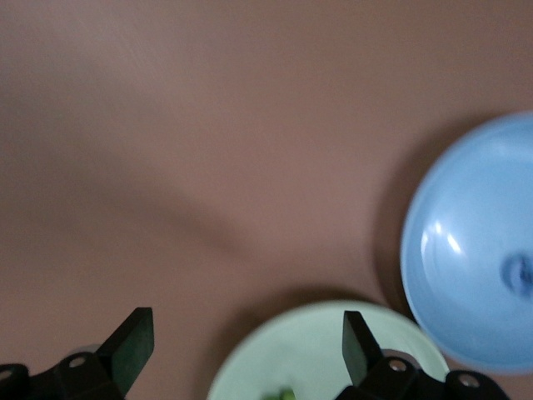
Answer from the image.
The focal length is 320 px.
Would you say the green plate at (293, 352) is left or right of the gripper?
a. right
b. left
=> a. right
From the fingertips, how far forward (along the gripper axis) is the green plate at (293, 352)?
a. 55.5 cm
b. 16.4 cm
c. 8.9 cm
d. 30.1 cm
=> c. 8.9 cm
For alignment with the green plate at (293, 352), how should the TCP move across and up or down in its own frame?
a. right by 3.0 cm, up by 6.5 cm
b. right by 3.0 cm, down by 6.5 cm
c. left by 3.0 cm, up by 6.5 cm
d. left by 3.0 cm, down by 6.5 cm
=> b. right by 3.0 cm, down by 6.5 cm
